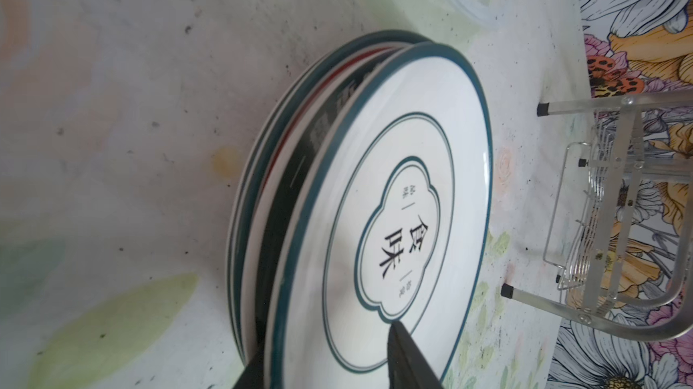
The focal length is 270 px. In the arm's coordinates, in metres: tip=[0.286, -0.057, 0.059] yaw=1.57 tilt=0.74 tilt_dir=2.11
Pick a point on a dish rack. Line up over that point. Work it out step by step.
Dish rack: pixel (615, 160)
Going straight down, the gripper lands at: (330, 337)
Offset right in the image: about 0.374 m
Offset up in the image: about 0.052 m
Image right, in the arm's axes = (cos(yaw), sin(yaw)) = (cos(1.57), sin(1.57)) = (0.001, 1.000)
Image up, in the arm's axes = (-sin(yaw), cos(yaw)) = (-1.000, 0.001)
Move = offset right * image right + offset up * image up = 0.374 * (0.001, 1.000) + 0.052 * (-1.000, 0.001) = (-0.052, 0.374) m
Target = tip + move = (0.286, -0.057) + (-0.052, 0.374) = (0.234, 0.317) m
Distance to move = sqrt((-0.052)^2 + 0.374^2) = 0.378 m
Already lined up (within 0.02 m)? 0.378 >= 0.02, so no
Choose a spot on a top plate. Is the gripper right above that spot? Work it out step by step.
Top plate: pixel (383, 251)
Going straight down, the gripper lands at: (330, 337)
Offset right in the image: about 0.039 m
Offset up in the image: about 0.018 m
Image right, in the arm's axes = (cos(yaw), sin(yaw)) = (cos(1.57), sin(1.57)) = (0.001, 1.000)
Image up, in the arm's axes = (-sin(yaw), cos(yaw)) = (-1.000, 0.001)
Move = offset right * image right + offset up * image up = 0.039 * (0.001, 1.000) + 0.018 * (-1.000, 0.001) = (-0.018, 0.039) m
Target = tip + move = (0.286, -0.057) + (-0.018, 0.039) = (0.268, -0.018) m
Distance to move = sqrt((-0.018)^2 + 0.039^2) = 0.043 m
Lined up (within 0.02 m)? 0.043 >= 0.02, so no
